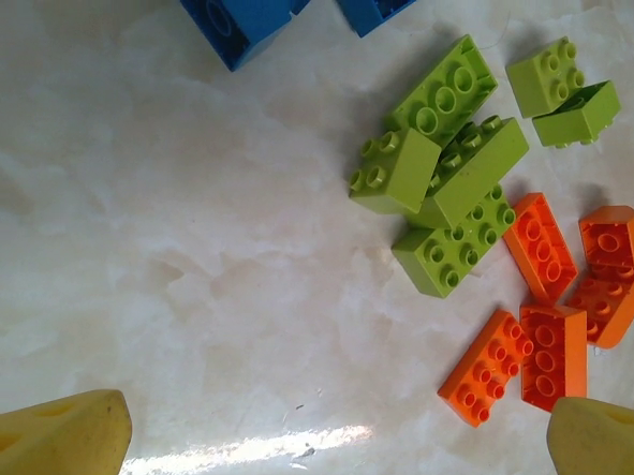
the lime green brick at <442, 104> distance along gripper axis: 15.6 centimeters
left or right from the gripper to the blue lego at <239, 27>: left
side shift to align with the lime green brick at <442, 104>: right: 5.1 centimeters
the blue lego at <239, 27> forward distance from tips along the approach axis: 9.2 centimeters
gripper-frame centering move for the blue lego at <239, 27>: left: 3.4 centimeters; up: 8.1 centimeters
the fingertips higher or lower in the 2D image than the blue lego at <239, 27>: lower
